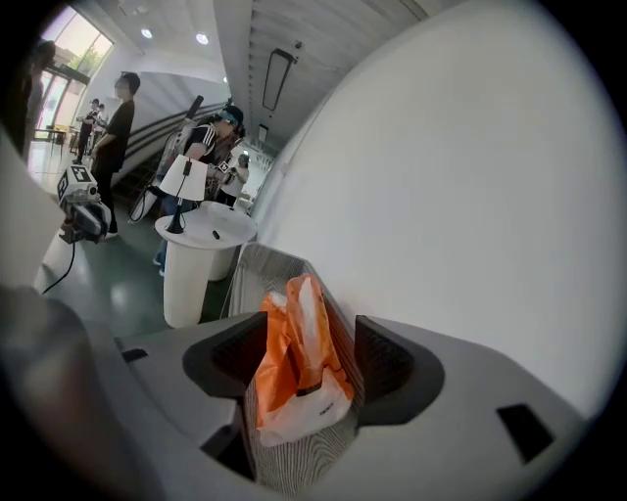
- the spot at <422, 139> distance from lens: 15.4 cm
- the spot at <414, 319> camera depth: 10.9 cm
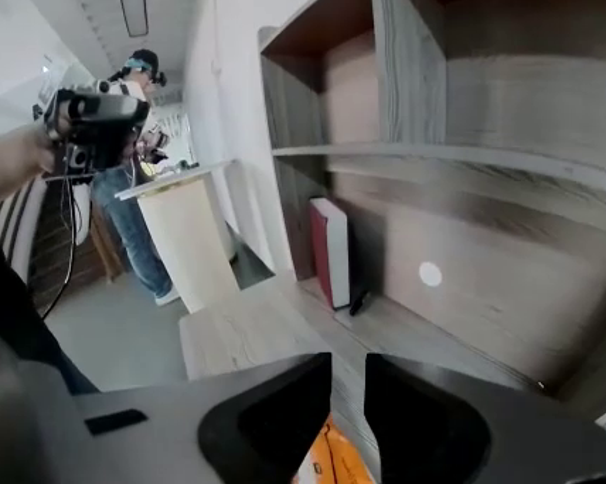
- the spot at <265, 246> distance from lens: 127.8 cm
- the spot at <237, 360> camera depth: 39.8 cm
